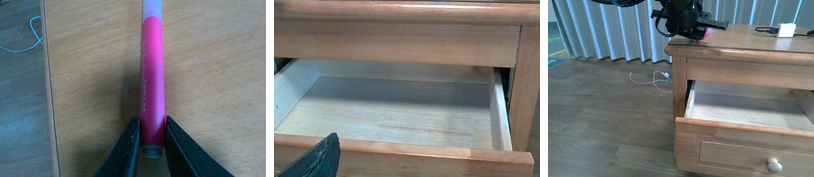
left or right for the drawer at (x=416, y=153)
Tell me briefly.
The answer is left.
In this picture, how far from the camera is the drawer at (x=416, y=153) (centimeters)? Tell me briefly.
The depth is 26.4 cm.
